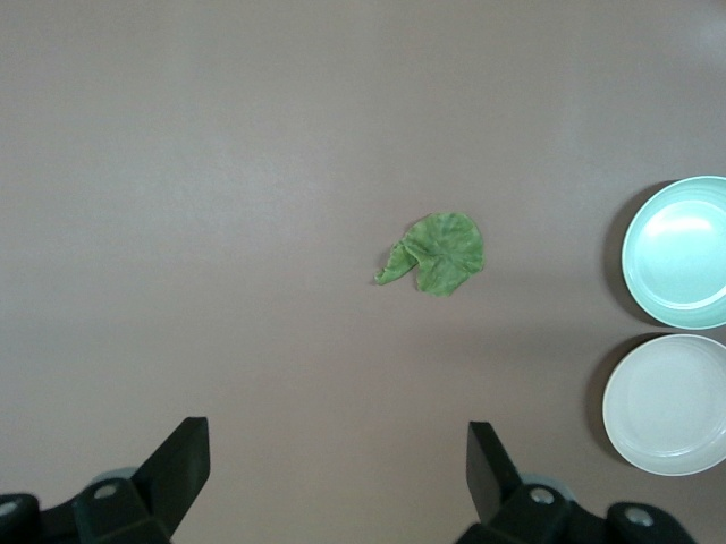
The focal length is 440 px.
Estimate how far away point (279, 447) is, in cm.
63.0
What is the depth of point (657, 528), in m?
0.09
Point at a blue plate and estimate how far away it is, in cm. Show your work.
Position in the image: (674, 246)
Edge pixels: (673, 184), (673, 325)
Size in pixels = 325 - 184 = 141 px
True size ≈ 18.4 cm
Distance from the camera = focal length · true size / size in pixels = 440 · 18.4 / 141 = 57.4 cm
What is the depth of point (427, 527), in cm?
63.6
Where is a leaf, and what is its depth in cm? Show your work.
Position in the image: (445, 243)
Edge pixels: (406, 233), (459, 286)
Size in pixels = √((459 - 406)² + (286 - 233)²) = 75 px
True size ≈ 10.2 cm
Distance from the camera = focal length · true size / size in pixels = 440 · 10.2 / 75 = 59.8 cm
